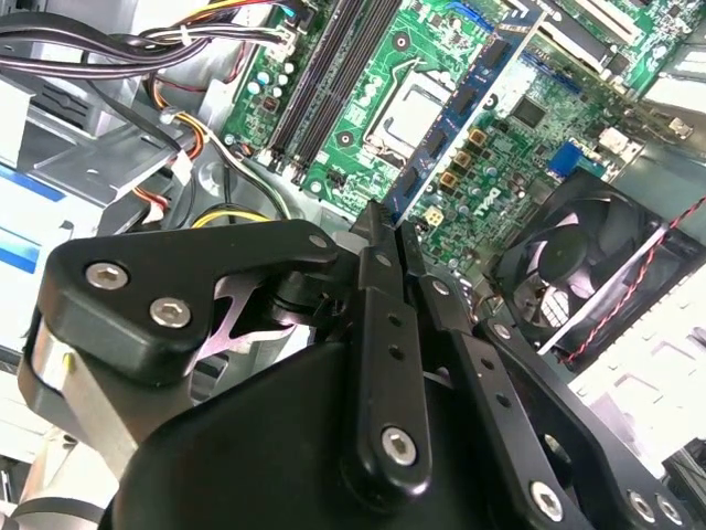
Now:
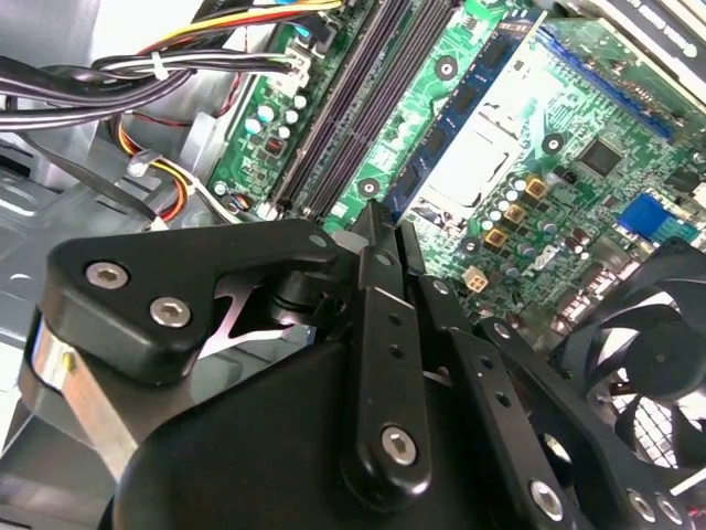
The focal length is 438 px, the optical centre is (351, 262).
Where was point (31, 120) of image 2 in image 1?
[96, 71]
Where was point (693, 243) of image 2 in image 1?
[602, 178]
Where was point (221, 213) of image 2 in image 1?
[229, 160]
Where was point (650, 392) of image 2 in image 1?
[552, 278]
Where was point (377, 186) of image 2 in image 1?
[352, 137]
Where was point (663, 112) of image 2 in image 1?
[561, 68]
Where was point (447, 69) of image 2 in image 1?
[401, 42]
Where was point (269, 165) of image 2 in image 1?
[267, 120]
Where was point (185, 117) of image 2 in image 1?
[202, 84]
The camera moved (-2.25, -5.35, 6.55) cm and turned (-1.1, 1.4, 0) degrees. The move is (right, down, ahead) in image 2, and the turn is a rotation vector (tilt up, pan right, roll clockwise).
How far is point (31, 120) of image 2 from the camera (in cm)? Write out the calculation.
Same point in image 1: (96, 71)
Lens distortion: small
With the camera's turn undone = (96, 71) rotated by (1.1, -1.4, 0) degrees = (79, 58)
Parallax in y = 58 - 120 = -62 px
Pixels from centre = 58 - 262 = -204 px
Depth = (focal length * move down - pixels from centre * move ahead) / parallax = (438 * (-5.35) - (-204) * 6.55) / (-62) = (-2343.3 - (-1336.2)) / (-62) = -1007.1 / (-62) = 16.2 cm
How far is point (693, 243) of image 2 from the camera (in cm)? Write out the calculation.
Same point in image 1: (602, 178)
Lens distortion: small
With the camera's turn undone = (602, 178) rotated by (1.1, -1.4, 0) degrees = (589, 170)
Parallax in x = 589 - 693 = -104 px
Pixels from centre = 589 - 351 = 238 px
Depth = (focal length * move right - pixels from centre * move ahead) / parallax = (438 * (-2.25) - 238 * 6.55) / (-104) = (-985.5 - 1558.9) / (-104) = -2544.4 / (-104) = 24.5 cm
